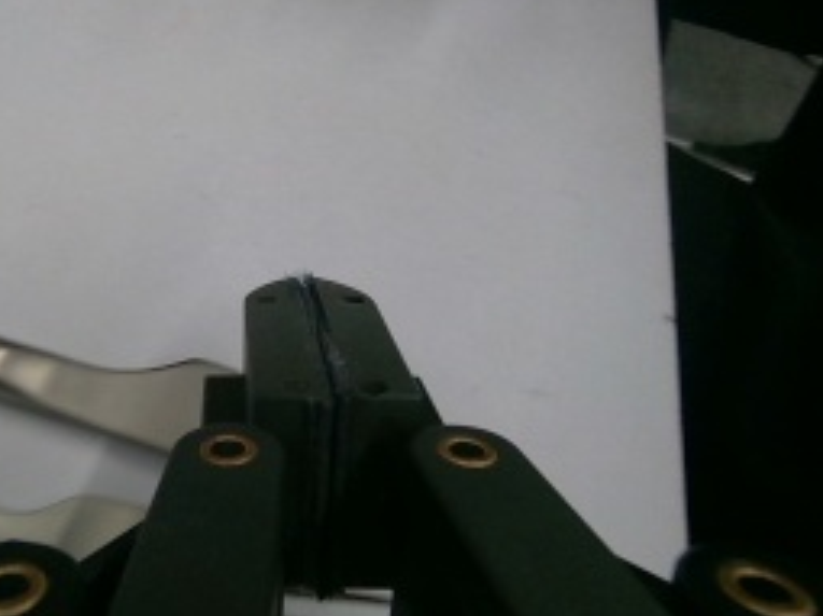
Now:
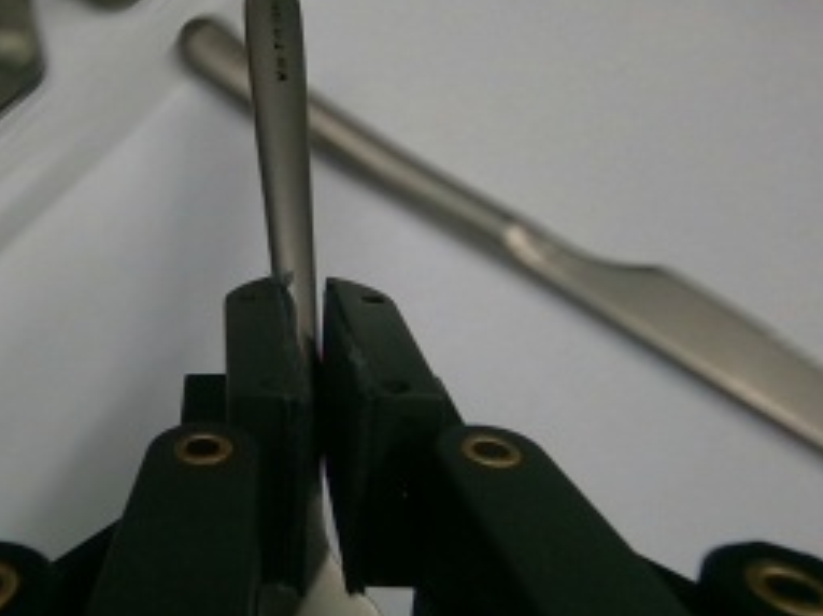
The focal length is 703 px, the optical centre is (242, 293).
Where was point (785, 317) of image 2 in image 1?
hidden
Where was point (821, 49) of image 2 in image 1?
[384, 93]
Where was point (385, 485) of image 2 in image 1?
on the gripper
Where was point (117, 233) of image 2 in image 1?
out of view
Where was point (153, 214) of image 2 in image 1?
out of view
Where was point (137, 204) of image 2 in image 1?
out of view
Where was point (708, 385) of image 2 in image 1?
hidden
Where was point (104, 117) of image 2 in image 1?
out of view
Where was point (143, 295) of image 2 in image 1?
out of view
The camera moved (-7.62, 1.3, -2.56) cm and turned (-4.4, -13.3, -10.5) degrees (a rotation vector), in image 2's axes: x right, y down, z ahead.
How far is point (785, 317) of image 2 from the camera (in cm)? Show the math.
In image 1: hidden, so can't triangulate
Estimated depth ≈ 16.4 cm
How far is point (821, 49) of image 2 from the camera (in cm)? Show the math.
In image 1: (384, 93)
Lens distortion: small
Corrected for the turn = (384, 93) rotated by (4.4, 13.3, 10.5) degrees = (616, 62)
Shift in x = 616 - 821 = -205 px
Pixels from centre = 616 - 242 = 374 px
Depth = (focal length × move right - pixels from centre × move ahead) / shift = (703 × (-7.62) - 374 × (-2.56)) / (-205) = (-5356.86 - (-957.44)) / (-205) = -4399.42 / (-205) = 21.5 cm
